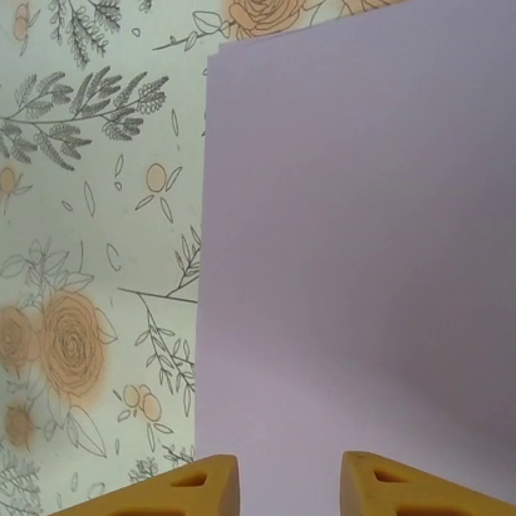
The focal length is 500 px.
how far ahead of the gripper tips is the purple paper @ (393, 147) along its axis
About 5.4 centimeters.
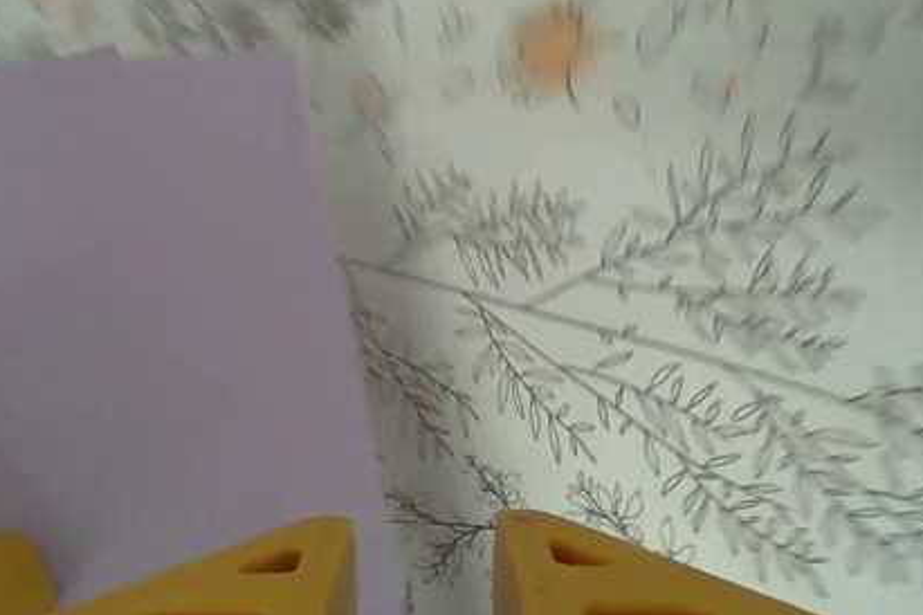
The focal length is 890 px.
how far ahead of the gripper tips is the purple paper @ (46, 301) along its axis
About 6.2 centimeters.
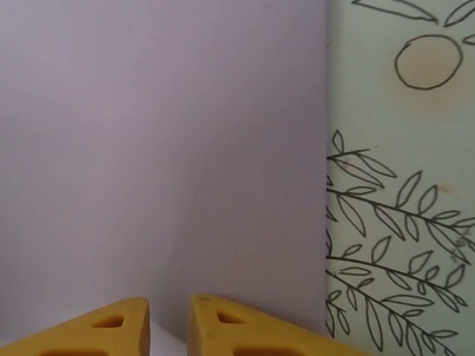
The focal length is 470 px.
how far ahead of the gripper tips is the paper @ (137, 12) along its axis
About 2.5 centimeters.
